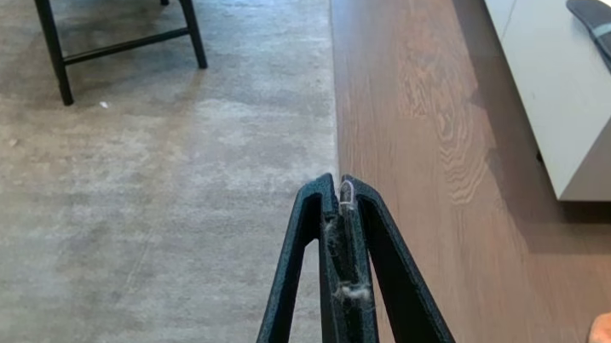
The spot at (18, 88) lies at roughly 159 centimeters from the camera.
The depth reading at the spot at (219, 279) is 119 centimeters.
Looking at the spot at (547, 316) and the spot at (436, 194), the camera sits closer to the spot at (547, 316).
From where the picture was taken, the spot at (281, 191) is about 136 centimeters away.
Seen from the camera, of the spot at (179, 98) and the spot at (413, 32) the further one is the spot at (413, 32).
